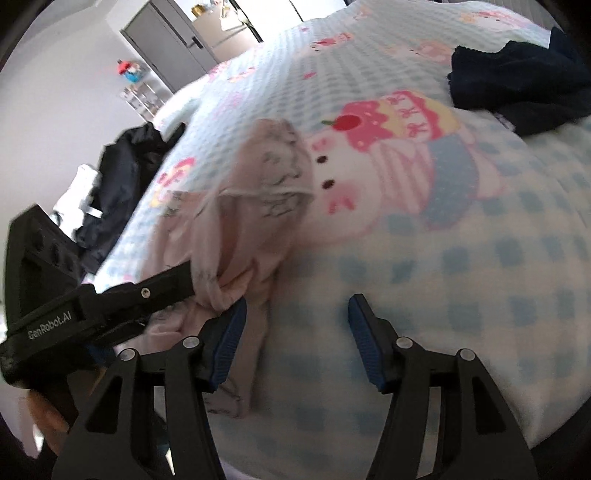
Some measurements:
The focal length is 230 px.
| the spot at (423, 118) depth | 16 centimetres. |
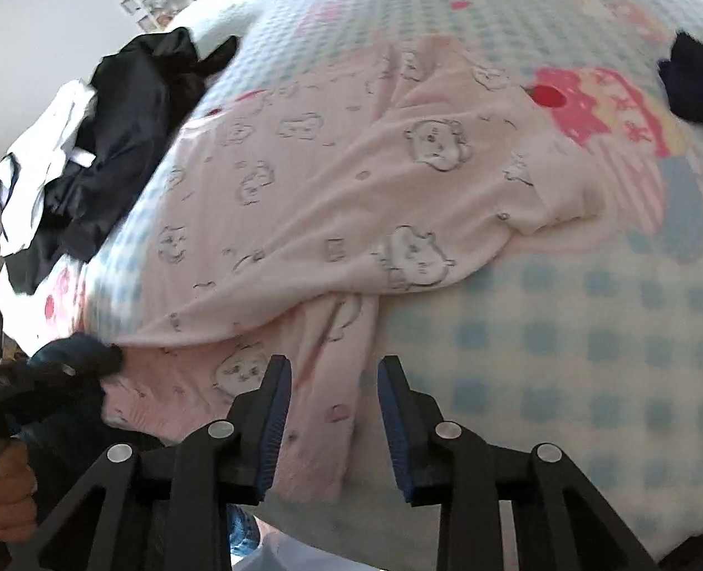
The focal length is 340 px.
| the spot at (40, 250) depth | 33 centimetres. |
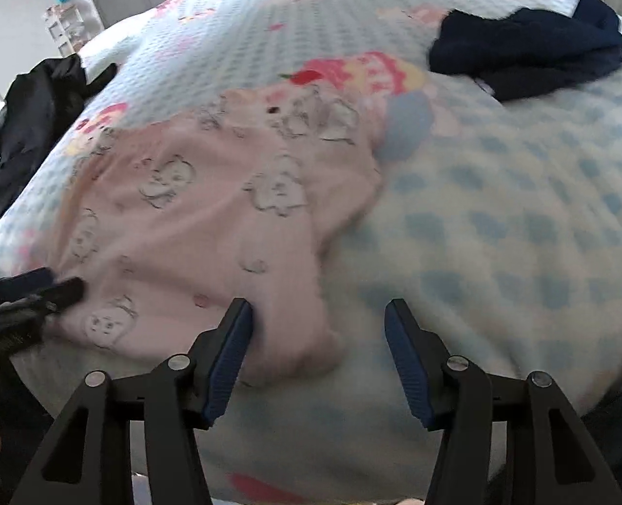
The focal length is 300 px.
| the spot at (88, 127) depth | 33 centimetres. |
